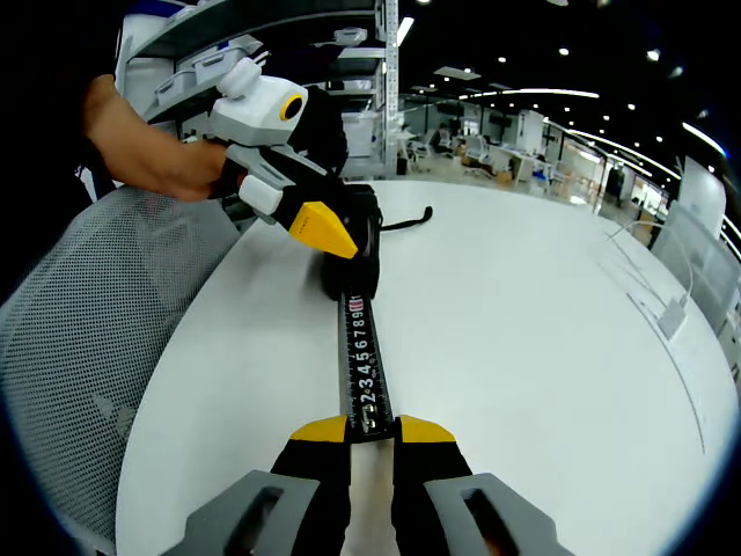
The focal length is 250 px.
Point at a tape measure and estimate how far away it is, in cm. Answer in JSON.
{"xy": [366, 405], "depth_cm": 12.0}
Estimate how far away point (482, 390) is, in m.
0.14
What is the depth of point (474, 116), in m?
4.09
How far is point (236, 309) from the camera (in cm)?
20.0
